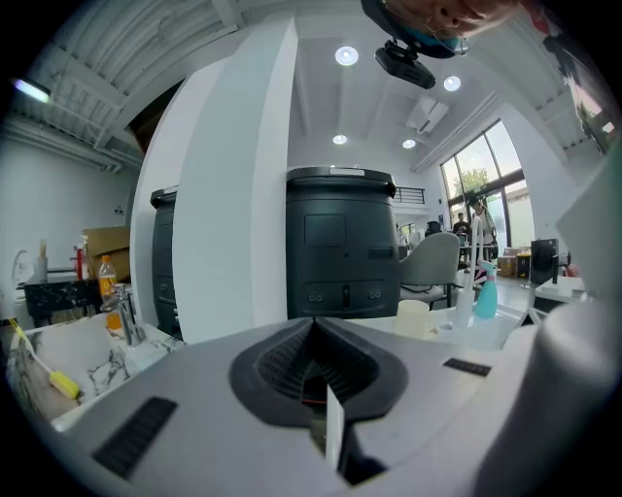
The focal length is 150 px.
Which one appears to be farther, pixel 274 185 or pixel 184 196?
pixel 274 185

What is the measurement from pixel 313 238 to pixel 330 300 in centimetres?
23.6

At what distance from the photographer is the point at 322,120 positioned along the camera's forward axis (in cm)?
418.2

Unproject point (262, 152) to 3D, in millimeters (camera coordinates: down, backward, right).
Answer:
(-198, -265, -102)

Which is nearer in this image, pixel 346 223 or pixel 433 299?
pixel 346 223

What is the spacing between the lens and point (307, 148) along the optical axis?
16.734 feet

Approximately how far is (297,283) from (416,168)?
707.9 centimetres

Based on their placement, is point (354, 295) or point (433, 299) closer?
point (354, 295)

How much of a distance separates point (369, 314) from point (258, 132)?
661 mm

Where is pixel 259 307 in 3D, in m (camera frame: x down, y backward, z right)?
(0.111, -0.254, -0.099)

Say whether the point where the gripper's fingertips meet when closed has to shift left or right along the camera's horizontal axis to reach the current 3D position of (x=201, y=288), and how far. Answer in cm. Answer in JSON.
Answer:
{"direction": "left", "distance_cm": 22.2}

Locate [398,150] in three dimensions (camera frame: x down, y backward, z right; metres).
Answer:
(-4.007, -4.874, 3.578)

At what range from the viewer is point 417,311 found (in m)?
0.306

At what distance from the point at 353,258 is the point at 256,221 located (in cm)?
37.8

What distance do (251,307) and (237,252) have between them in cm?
9.8

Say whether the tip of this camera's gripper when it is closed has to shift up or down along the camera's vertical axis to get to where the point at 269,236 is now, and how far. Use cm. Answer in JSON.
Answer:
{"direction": "up", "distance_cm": 8.0}

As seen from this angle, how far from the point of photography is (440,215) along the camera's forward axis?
4582mm

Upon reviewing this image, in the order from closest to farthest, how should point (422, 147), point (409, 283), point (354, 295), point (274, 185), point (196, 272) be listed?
point (196, 272), point (274, 185), point (354, 295), point (409, 283), point (422, 147)

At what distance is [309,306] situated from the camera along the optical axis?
1.693ft

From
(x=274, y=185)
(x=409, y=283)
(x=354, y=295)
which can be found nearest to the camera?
(x=274, y=185)

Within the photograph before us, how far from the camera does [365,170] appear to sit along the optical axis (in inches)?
18.73

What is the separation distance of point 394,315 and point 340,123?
599.4 cm

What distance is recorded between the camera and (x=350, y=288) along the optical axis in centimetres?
51.9

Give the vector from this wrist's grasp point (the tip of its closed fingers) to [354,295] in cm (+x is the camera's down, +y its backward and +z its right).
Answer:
(12.4, -40.9, 14.9)

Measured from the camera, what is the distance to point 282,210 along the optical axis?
43.7 cm

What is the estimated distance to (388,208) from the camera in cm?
55.9

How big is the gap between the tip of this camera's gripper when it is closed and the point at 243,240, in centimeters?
19.0
